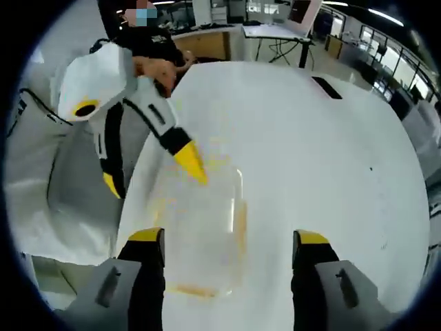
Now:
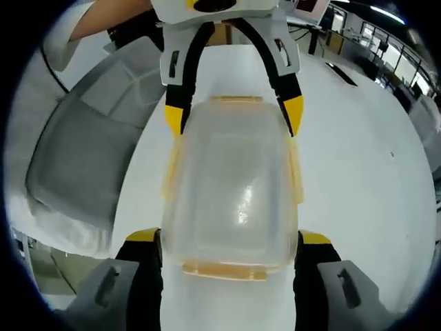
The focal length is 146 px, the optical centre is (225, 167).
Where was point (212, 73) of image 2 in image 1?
[201, 95]
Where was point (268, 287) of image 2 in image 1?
[232, 275]
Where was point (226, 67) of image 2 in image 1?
[213, 89]
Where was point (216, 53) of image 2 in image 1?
[207, 72]
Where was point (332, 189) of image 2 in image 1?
[292, 201]
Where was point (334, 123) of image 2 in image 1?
[306, 141]
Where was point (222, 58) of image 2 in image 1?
[211, 79]
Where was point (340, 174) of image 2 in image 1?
[302, 188]
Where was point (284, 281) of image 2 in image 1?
[245, 272]
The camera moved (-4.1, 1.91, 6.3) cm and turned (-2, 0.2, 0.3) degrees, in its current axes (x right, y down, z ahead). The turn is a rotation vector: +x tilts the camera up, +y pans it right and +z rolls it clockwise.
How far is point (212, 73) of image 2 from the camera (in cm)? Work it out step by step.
Same point in image 1: (201, 95)
Lens distortion: too large to triangulate
Depth by eye ≈ 32.1 cm
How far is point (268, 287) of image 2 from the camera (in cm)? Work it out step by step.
Same point in image 1: (232, 275)
Lens distortion: too large to triangulate
Depth by eye ≈ 12.7 cm
